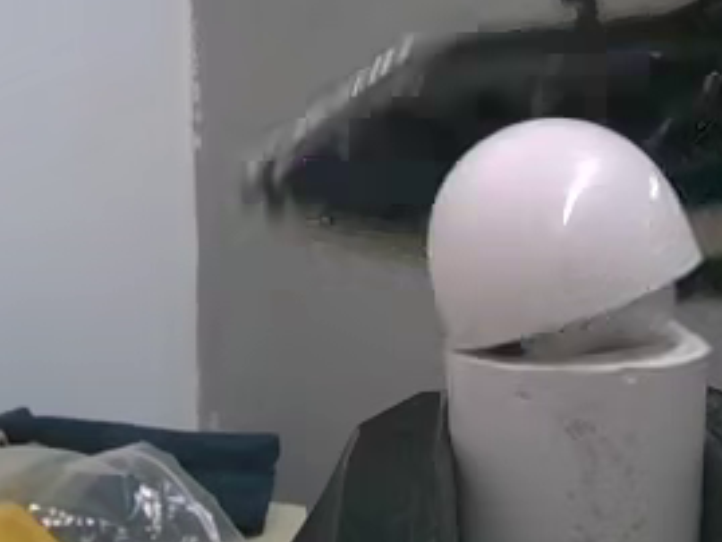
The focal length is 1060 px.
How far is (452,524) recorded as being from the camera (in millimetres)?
76

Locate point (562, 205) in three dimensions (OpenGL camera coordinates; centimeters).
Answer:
(1.5, 0.5, -7.9)

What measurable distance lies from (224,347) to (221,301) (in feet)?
0.13

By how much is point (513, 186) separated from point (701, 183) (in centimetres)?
8.2

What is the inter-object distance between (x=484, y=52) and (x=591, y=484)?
0.07 meters

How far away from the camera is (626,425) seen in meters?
0.07

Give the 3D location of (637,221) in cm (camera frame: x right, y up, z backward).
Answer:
(2.1, 0.4, -7.9)

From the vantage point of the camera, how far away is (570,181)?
3.15 inches

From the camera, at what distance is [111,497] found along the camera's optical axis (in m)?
0.48

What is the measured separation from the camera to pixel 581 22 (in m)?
0.17

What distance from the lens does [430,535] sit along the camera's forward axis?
7.2 centimetres

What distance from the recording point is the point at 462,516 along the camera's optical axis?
0.09 m

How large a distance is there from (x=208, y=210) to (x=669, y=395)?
0.88 meters

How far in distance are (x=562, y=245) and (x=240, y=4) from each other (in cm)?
87.7

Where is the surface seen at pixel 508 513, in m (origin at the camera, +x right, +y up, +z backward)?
(0.011, -0.019, -0.079)

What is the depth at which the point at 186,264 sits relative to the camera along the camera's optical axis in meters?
0.93

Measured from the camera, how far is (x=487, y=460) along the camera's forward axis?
80 mm
